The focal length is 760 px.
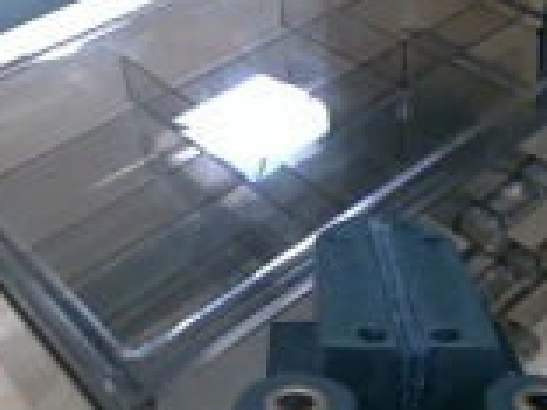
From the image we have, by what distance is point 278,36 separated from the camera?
303 mm

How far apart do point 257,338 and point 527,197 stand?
0.292ft

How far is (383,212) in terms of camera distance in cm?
17.6

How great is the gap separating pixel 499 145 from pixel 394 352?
0.415 feet

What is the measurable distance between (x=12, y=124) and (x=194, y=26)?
7.3cm

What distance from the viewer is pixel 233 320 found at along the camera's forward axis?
0.154 metres

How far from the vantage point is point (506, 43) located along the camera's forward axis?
313mm

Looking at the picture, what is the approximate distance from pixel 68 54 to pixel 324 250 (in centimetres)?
16.6

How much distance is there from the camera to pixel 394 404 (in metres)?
0.079

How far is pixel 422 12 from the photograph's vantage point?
0.344m

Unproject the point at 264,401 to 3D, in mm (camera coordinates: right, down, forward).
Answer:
(-1, 19, 72)

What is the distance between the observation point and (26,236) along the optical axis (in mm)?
175

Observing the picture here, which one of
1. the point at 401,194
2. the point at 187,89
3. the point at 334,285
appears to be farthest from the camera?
the point at 187,89

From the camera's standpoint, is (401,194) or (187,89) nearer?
(401,194)

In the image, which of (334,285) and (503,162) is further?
(503,162)

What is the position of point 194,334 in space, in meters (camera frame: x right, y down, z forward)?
(-0.015, 0.026, 0.151)

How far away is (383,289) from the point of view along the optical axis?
0.092m

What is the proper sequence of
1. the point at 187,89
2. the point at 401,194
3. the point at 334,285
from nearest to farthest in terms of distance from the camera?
1. the point at 334,285
2. the point at 401,194
3. the point at 187,89

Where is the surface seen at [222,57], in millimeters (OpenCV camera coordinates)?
(-19, -55, 288)

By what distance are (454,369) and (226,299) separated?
0.274 feet

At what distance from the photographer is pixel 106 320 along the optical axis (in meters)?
0.153
